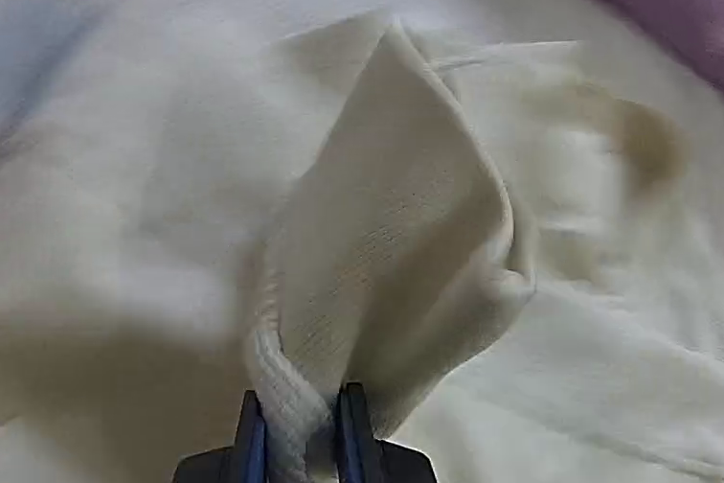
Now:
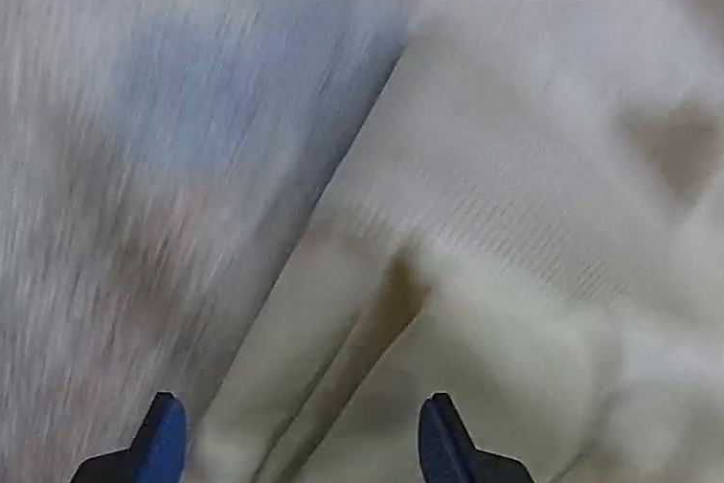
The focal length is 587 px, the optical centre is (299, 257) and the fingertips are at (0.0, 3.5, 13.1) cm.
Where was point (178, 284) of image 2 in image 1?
out of view
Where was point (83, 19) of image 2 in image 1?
out of view
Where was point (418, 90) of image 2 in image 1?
[93, 55]
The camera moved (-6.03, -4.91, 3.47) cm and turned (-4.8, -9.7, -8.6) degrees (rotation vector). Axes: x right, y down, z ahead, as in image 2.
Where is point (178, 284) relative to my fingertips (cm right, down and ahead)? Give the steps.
In image 1: out of view, so can't triangulate
Estimated depth: about 13.9 cm
Right of the camera = (x - centre x) * depth / focal length = (178 - 299) * 13.9 / 587 = -2.9 cm
Down from the camera = (y - centre y) * depth / focal length = (284 - 257) * 13.9 / 587 = 0.6 cm
Offset = (right, down, depth) - fingertips = (-2.9, 0.6, 13.9) - (0.0, 3.5, 13.1) = (-2.9, -2.9, 0.8) cm
Is that point where the fingertips would close? no
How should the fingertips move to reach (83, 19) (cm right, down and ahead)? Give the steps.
In image 1: out of view, so can't triangulate
Estimated depth: about 14.3 cm
Right of the camera: about -5.9 cm
Down from the camera: about -6.5 cm
Offset = (right, down, depth) - fingertips = (-5.9, -6.5, 14.3) - (0.0, 3.5, 13.1) = (-5.9, -10.0, 1.2) cm
Is that point where the fingertips would close? no
